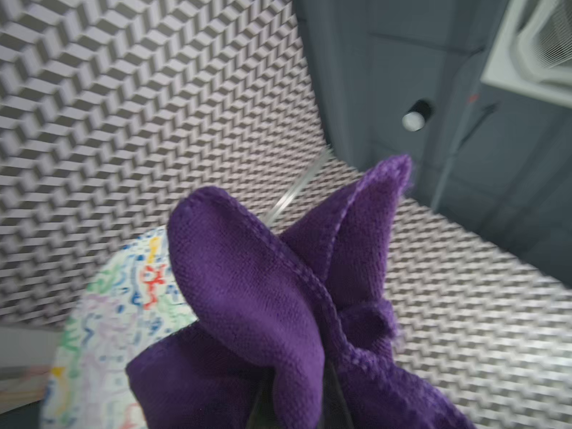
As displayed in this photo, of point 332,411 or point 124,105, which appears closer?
point 332,411

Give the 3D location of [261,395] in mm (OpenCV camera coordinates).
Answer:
(-8, 50, 70)

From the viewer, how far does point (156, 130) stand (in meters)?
0.54

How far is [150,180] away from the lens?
57.7 cm

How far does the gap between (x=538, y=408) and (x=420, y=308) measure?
262 mm

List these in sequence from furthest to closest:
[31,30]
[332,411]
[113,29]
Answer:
[113,29], [31,30], [332,411]

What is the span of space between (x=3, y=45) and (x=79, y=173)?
20.7cm

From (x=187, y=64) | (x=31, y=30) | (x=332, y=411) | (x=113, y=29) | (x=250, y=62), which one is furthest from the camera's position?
(x=250, y=62)

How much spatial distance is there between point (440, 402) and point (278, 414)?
61 millimetres

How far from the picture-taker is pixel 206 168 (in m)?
0.67

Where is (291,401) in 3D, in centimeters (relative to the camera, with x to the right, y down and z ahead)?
(0.1, 4.8, 6.5)

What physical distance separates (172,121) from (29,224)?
34.6cm

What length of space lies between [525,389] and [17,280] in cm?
112.0

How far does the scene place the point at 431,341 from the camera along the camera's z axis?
0.64 m

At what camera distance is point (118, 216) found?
56.4 centimetres

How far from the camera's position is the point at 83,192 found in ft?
1.60

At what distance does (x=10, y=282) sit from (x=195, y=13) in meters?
0.66

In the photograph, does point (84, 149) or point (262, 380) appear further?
point (84, 149)

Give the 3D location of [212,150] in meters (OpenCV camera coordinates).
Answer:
(-0.205, -0.165, 0.658)

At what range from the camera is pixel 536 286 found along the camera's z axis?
622 mm

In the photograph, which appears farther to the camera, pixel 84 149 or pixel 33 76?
pixel 84 149

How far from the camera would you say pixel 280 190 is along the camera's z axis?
3.075 feet

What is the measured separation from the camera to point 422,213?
0.78m
